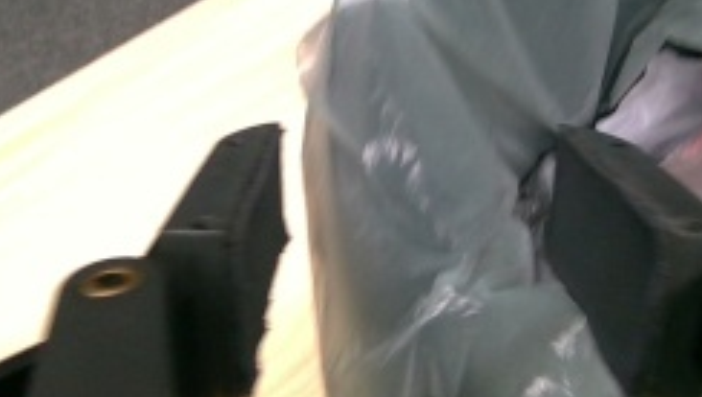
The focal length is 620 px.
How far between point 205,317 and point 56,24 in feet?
4.409

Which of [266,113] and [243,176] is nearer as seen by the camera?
[243,176]

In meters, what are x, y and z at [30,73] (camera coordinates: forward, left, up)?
(1.206, 0.626, 0.245)

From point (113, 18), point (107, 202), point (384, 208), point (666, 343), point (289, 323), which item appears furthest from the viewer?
point (113, 18)

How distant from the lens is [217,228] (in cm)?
7.5

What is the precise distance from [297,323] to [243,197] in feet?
0.959

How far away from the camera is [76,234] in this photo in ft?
1.320

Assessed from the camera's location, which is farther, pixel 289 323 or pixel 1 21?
pixel 1 21

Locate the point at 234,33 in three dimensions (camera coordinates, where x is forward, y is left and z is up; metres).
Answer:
(0.432, 0.082, 0.117)

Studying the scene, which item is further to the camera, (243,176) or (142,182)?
(142,182)

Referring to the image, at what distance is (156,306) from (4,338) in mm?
382

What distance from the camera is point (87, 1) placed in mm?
1243

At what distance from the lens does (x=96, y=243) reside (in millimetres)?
399

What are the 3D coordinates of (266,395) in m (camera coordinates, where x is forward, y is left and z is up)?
(0.357, 0.047, -0.109)

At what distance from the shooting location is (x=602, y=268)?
86 mm

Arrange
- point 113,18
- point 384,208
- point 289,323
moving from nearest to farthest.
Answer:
1. point 384,208
2. point 289,323
3. point 113,18

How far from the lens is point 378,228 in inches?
3.98

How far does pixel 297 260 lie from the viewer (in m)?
0.378

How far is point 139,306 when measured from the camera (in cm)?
6.6

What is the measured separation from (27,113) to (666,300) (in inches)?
17.86

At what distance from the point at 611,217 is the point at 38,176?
41.5 centimetres

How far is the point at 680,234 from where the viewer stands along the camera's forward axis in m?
0.071

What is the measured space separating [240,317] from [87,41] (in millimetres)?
1284
